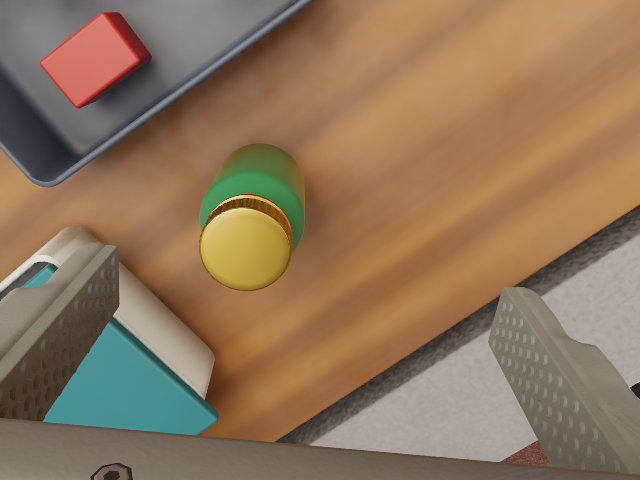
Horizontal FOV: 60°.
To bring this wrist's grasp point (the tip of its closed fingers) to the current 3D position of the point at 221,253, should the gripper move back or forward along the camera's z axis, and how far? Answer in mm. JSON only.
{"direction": "forward", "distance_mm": 58}

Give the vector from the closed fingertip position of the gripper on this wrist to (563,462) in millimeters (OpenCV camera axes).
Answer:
(55, 31, -45)

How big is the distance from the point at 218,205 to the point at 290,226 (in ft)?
0.10

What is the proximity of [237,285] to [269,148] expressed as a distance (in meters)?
0.09

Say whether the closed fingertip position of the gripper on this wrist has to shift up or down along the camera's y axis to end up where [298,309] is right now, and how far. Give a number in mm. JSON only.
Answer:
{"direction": "down", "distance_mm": 26}

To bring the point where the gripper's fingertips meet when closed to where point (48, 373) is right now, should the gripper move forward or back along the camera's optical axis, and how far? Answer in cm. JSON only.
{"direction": "back", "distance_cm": 4.6}

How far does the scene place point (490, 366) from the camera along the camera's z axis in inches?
14.27

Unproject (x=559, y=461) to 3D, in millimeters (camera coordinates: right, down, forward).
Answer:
(52, 48, 120)

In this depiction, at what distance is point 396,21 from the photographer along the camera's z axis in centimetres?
27.5

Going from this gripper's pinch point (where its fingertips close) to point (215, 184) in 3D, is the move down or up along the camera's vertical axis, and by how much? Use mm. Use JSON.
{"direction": "up", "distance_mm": 41}

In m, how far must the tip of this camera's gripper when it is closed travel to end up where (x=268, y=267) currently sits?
0.06

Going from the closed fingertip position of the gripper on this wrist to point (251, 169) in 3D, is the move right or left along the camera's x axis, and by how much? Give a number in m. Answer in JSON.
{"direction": "left", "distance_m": 0.027}

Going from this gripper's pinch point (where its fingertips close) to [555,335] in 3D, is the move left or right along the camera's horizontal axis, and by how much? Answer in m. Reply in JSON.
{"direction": "right", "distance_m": 0.061}

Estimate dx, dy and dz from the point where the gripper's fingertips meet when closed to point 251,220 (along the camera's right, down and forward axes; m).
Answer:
(-0.024, -0.024, 0.053)

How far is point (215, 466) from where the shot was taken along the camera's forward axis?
6.9cm

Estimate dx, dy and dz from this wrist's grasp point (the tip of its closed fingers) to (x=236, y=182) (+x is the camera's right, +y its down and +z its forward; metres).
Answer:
(-0.033, -0.041, 0.075)

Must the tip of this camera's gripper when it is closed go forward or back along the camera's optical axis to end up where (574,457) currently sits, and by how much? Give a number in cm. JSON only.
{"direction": "back", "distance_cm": 4.9}

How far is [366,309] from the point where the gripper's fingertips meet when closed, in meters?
0.18

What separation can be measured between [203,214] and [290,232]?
0.139ft

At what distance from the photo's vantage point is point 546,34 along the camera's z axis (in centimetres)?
27.9
